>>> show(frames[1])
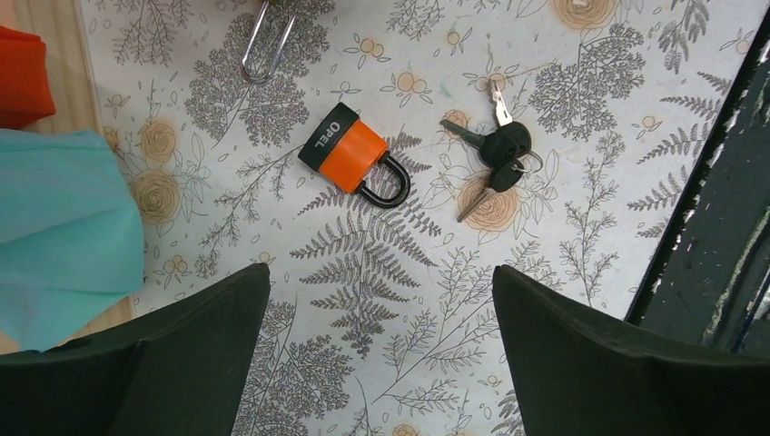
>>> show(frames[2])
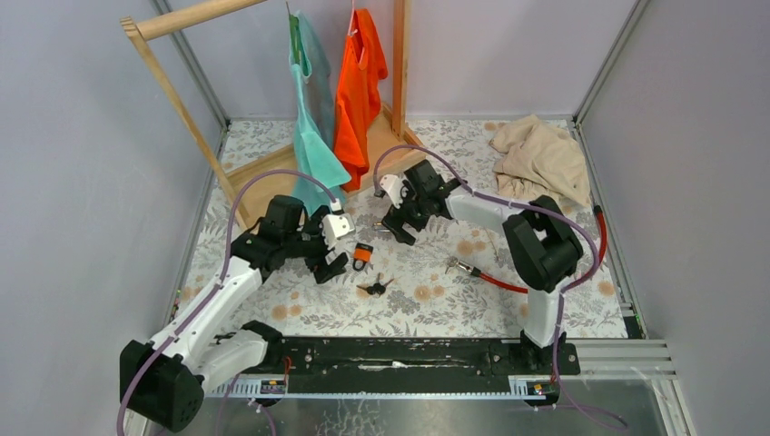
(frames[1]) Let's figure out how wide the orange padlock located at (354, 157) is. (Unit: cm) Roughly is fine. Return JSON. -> {"result_cm": 4}
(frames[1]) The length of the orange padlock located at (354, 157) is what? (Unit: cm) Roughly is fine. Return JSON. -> {"result_cm": 7}
